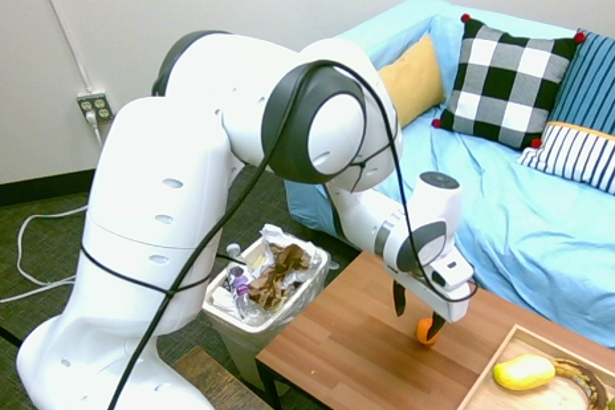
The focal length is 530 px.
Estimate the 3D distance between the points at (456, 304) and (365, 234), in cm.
22.0
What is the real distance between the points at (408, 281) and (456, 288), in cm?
11.9
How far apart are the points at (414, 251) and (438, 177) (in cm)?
14.6
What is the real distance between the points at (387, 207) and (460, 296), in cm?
21.7
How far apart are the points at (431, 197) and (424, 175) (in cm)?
5.3
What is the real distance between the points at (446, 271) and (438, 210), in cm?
12.9
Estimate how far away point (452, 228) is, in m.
0.91
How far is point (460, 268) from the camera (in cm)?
94.8
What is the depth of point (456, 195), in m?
0.87
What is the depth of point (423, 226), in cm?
83.7
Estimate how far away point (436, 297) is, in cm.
99.3
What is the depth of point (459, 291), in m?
0.95
